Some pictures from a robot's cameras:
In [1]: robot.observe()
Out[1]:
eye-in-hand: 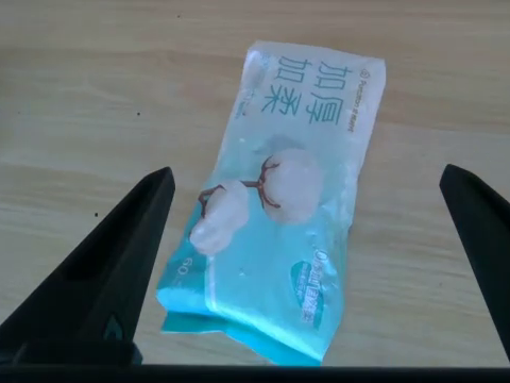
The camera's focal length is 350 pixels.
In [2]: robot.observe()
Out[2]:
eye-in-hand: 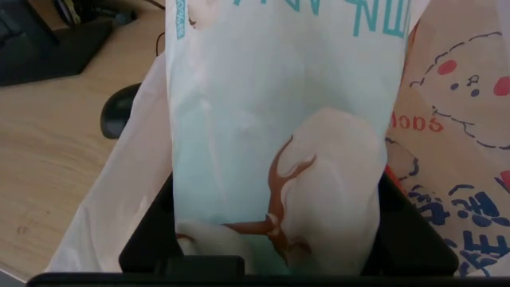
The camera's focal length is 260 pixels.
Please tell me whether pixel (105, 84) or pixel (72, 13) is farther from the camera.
Pixel (72, 13)

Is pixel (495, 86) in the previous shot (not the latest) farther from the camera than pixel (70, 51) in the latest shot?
No

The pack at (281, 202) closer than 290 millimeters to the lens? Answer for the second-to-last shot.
Yes

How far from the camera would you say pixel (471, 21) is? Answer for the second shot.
149 millimeters

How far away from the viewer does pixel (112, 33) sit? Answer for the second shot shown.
512 millimeters

